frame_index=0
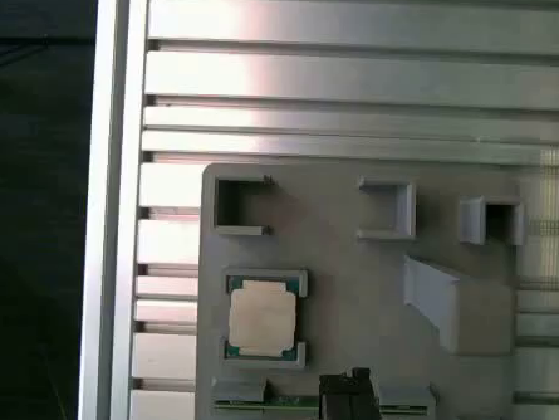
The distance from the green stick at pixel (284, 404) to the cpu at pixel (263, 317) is 2.3 in.
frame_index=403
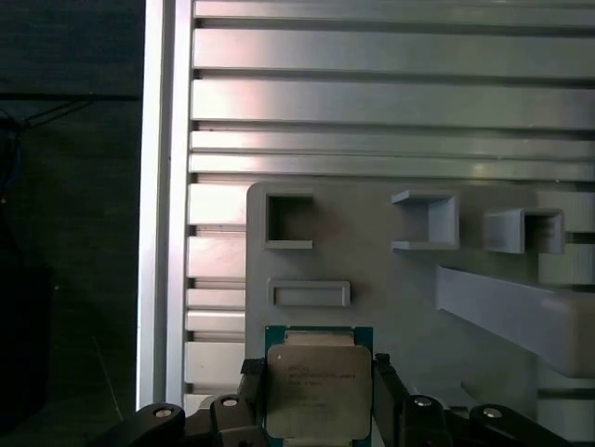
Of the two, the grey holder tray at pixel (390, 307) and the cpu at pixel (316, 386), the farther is the grey holder tray.
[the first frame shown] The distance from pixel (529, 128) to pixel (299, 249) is 7.2 in.
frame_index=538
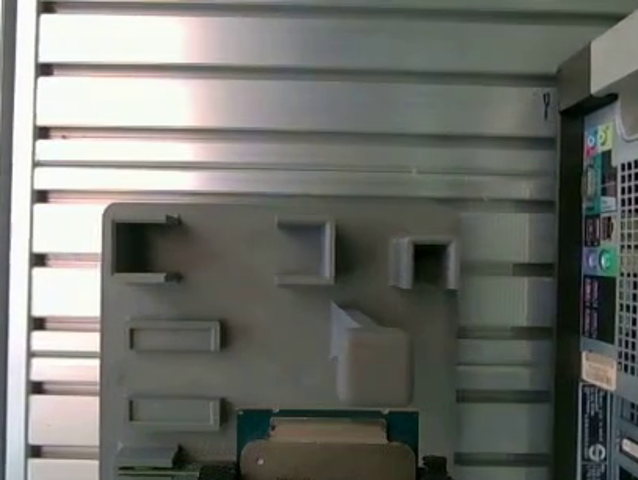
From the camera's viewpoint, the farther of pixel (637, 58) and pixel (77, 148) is pixel (77, 148).
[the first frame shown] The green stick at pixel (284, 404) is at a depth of 13.0 in.
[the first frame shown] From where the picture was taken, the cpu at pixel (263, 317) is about 13.0 in away.
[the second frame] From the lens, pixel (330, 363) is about 5.9 in away.
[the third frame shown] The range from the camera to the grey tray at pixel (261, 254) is 15.0 in.
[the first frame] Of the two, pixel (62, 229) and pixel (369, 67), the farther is pixel (62, 229).
